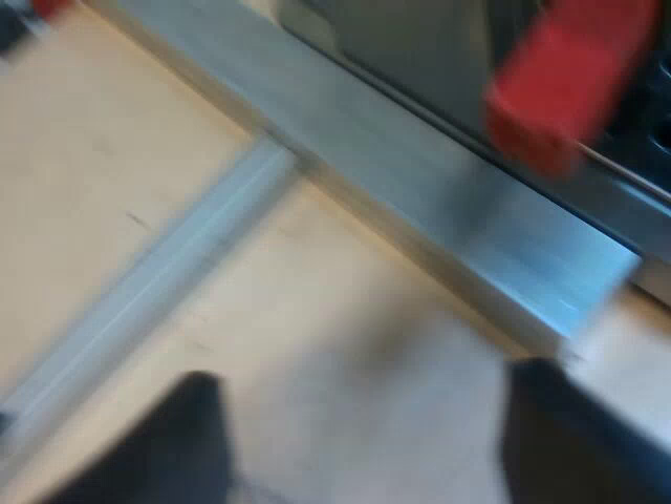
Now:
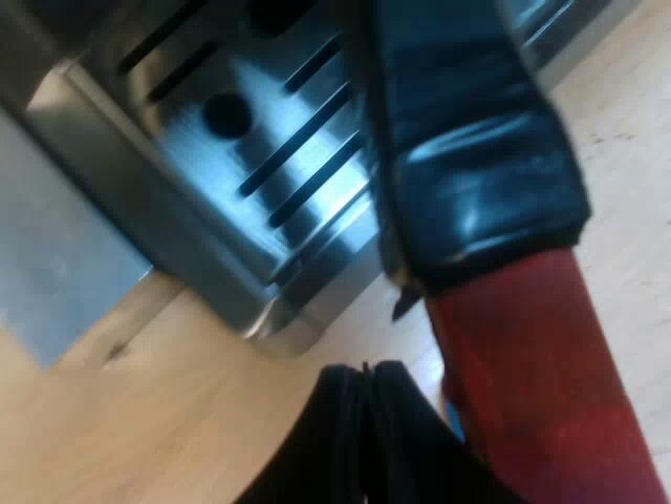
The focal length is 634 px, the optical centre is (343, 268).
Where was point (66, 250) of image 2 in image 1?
[577, 231]
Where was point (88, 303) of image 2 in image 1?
[605, 269]
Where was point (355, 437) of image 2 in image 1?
on the gripper
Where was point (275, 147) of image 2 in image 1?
out of view
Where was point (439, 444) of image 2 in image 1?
on the gripper
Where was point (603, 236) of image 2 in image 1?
out of view
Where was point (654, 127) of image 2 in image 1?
out of view
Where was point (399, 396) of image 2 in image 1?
on the gripper
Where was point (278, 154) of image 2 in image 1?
out of view
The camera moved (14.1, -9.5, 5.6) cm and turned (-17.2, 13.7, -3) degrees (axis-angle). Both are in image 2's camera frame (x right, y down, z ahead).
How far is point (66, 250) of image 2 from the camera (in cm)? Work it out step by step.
Match in image 1: (577, 231)
Lens distortion: small
Without the rotation = (577, 231) rotated by (17.2, -13.7, 3) degrees = (430, 47)
Disparity in x = 430 − 66 = 364 px
Pixels from centre = 430 − 343 = 87 px
Depth = (focal length × move right − pixels from centre × move ahead) / disparity = (634 × 14.1 − 87 × 5.6) / 364 = (8939.4 − 487.2) / 364 = 8452.2 / 364 = 23.2 cm
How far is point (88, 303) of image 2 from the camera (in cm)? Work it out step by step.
Match in image 1: (605, 269)
Lens distortion: small
Without the rotation = (605, 269) rotated by (17.2, -13.7, 3) degrees = (451, 88)
Disparity in x = 451 − 88 = 363 px
Pixels from centre = 451 − 343 = 108 px
Depth = (focal length × move right − pixels from centre × move ahead) / disparity = (634 × 14.1 − 108 × 5.6) / 363 = (8939.4 − 604.8) / 363 = 8334.6 / 363 = 23.0 cm
